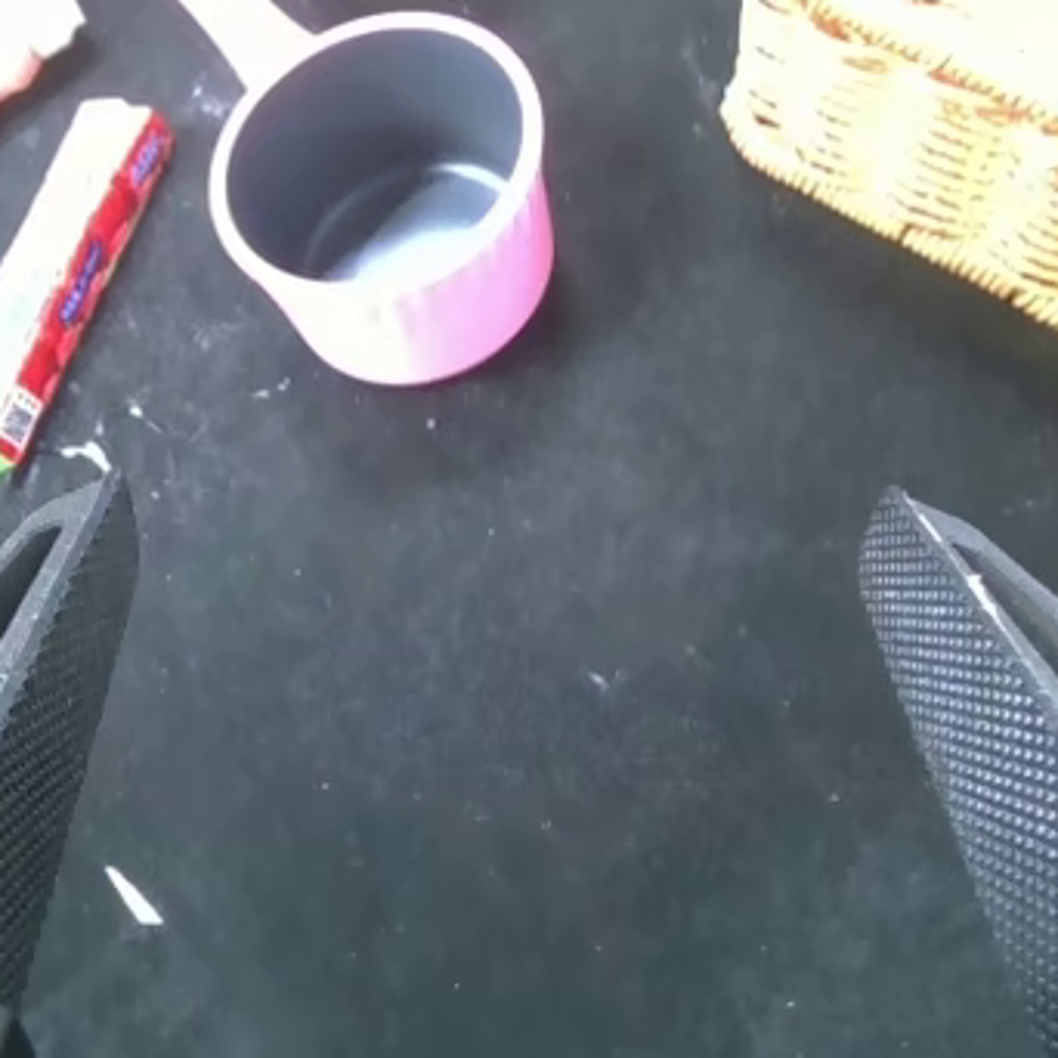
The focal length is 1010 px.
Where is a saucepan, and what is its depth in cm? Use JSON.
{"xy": [378, 190], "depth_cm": 31.3}
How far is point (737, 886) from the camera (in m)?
0.233
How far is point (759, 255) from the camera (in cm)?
27.8
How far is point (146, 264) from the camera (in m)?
0.333
